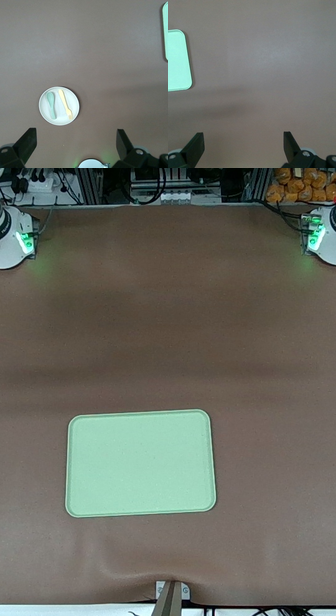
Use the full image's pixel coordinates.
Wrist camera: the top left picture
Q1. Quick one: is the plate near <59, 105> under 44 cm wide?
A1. yes

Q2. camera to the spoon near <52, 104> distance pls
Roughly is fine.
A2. 67 cm

